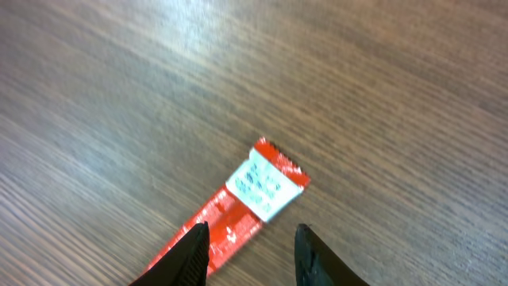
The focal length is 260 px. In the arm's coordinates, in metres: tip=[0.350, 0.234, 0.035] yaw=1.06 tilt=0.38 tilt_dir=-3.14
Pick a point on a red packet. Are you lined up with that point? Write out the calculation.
Red packet: at (268, 181)
Where the gripper would land: (266, 202)
Offset right in the picture ≈ 0.001 m
Offset up in the picture ≈ 0.011 m
Picture right, in the arm's axes = (cos(yaw), sin(yaw)) = (cos(1.06), sin(1.06)) = (0.489, 0.872)
Picture up, in the arm's axes = (-sin(yaw), cos(yaw)) = (-0.872, 0.489)
Move = offset right * picture right + offset up * picture up = 0.001 * (0.489, 0.872) + 0.011 * (-0.872, 0.489) = (-0.009, 0.006) m
Goal = tip + move = (0.350, 0.234) + (-0.009, 0.006) = (0.341, 0.240) m
Length of the move = sqrt((-0.009)^2 + 0.006^2) = 0.011 m
Lined up (within 0.02 m)? 0.011 < 0.02, so yes
